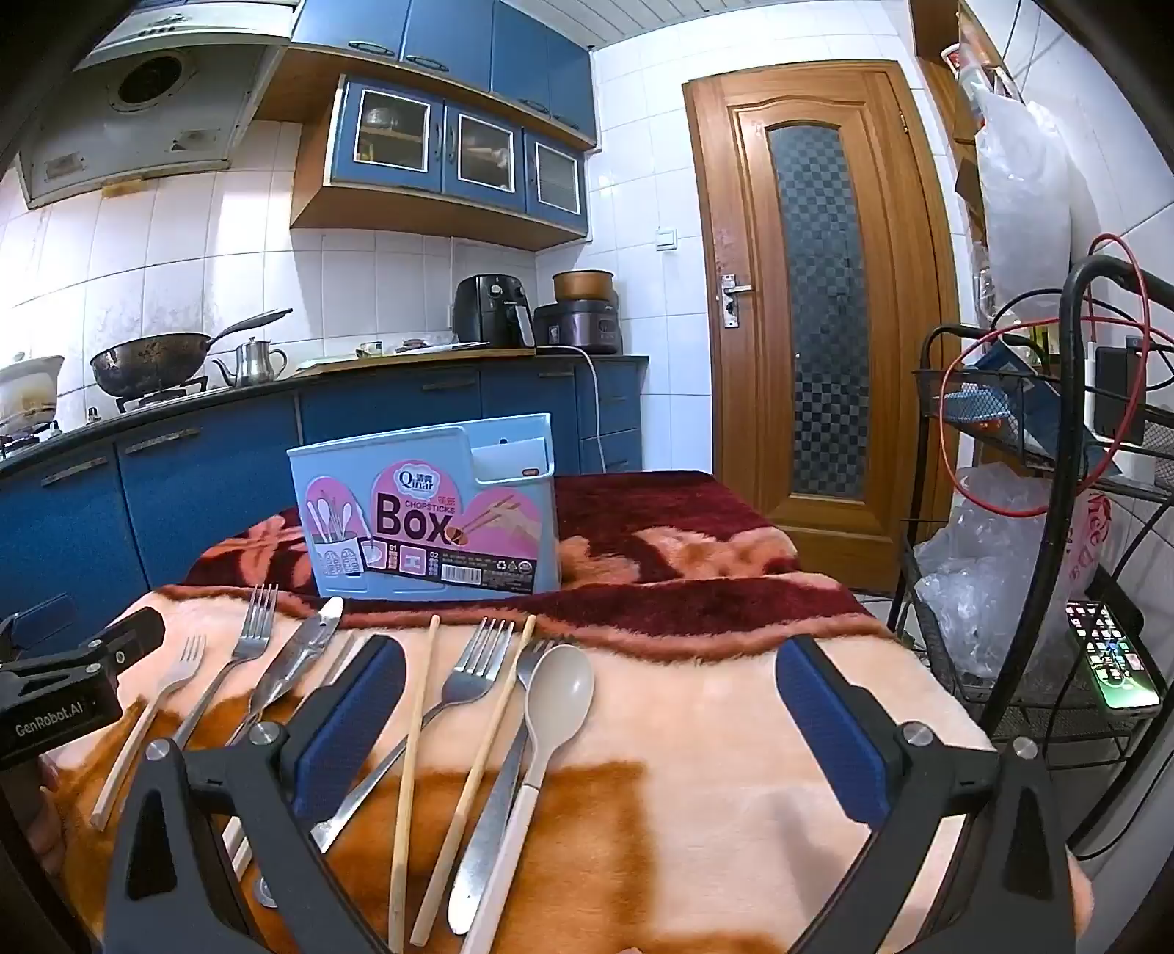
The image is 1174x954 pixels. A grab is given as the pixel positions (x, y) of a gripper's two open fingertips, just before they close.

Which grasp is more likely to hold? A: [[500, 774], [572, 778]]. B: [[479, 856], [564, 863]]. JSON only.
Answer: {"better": "A", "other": "misses"}

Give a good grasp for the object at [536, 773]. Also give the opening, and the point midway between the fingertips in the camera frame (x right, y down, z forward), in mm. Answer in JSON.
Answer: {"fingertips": [[499, 697], [575, 707]], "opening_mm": 34, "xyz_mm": [-22, 82, 179]}

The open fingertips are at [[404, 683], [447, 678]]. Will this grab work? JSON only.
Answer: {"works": true}

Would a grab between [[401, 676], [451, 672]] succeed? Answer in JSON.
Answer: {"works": true}

